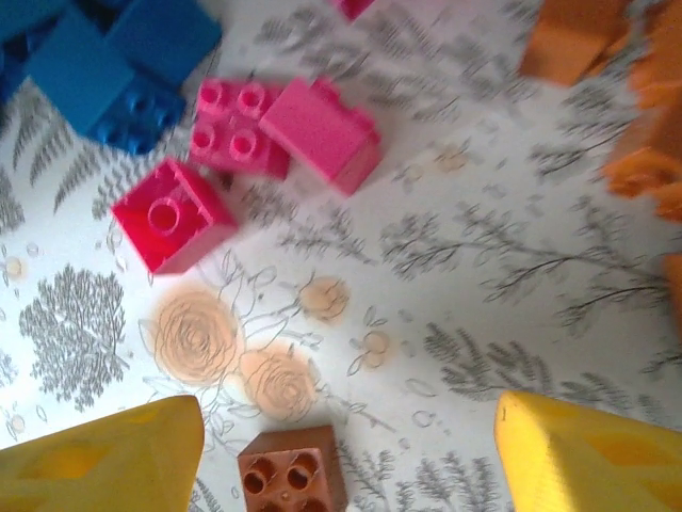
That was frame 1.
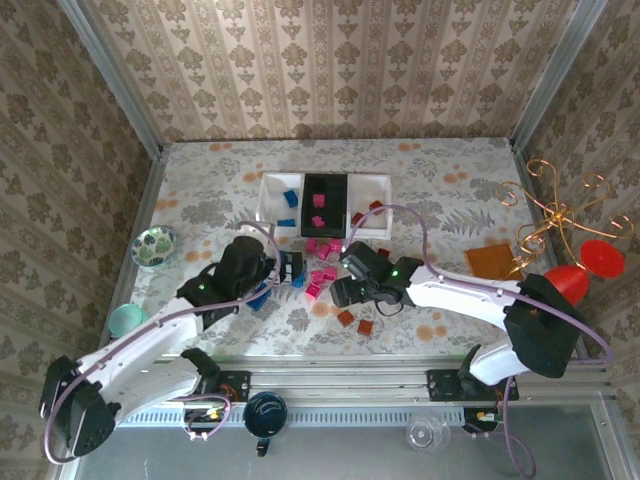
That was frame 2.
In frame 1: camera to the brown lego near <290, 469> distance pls Approx. 5.6 inches
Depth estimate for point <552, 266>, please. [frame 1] Approx. 5.6 inches
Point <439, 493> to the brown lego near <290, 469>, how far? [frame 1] Approx. 2.2 inches
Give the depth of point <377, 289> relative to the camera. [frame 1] Approx. 6.1 inches
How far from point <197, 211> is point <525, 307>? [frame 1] Approx. 4.8 inches
